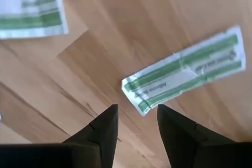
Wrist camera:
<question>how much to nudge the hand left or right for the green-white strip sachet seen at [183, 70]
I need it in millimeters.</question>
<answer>right 33 mm</answer>
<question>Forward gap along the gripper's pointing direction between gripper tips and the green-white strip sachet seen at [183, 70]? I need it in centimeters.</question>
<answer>1.5 cm</answer>
